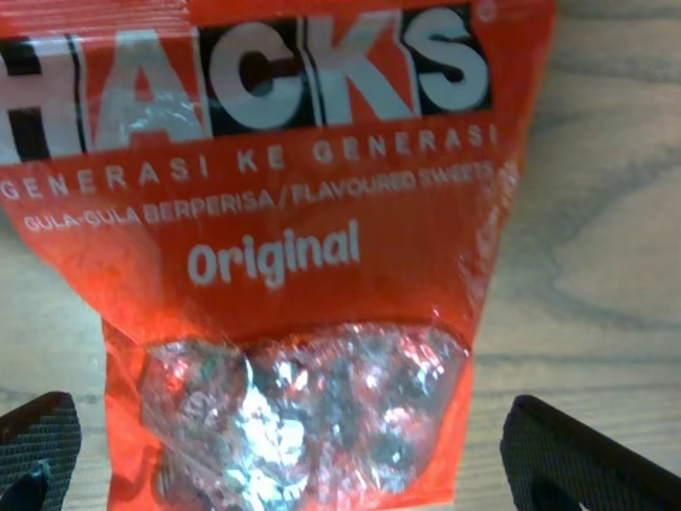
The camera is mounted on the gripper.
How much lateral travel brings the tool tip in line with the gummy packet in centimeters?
Estimate: 0.5 cm left.
